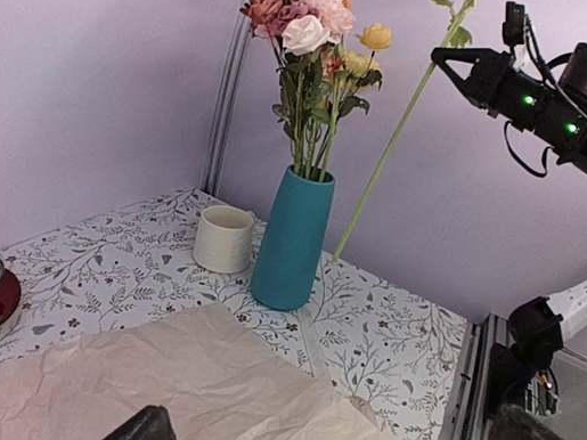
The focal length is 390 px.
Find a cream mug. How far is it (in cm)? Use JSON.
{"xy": [223, 243], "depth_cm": 61.1}
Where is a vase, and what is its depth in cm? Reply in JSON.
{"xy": [292, 245], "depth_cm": 54.3}
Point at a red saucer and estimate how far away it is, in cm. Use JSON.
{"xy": [0, 303], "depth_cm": 38.1}
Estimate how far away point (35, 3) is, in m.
0.374
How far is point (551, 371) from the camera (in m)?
0.596
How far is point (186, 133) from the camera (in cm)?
81.2
